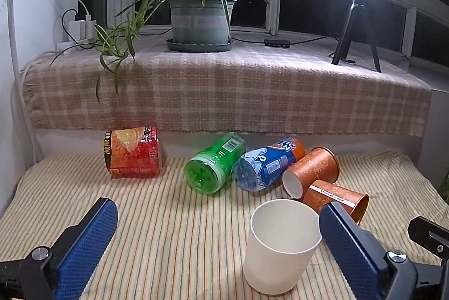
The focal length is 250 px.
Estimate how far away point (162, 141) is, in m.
0.475
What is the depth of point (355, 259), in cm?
7.0
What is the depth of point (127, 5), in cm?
100.0
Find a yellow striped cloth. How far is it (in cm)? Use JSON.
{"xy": [166, 278], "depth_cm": 25.8}
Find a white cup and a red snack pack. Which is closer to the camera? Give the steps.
White cup: at (285, 236), depth ≈ 26.5 cm
Red snack pack: at (130, 151), depth ≈ 39.9 cm
Compare the depths: 26.5 < 39.9
Closer to the camera: white cup
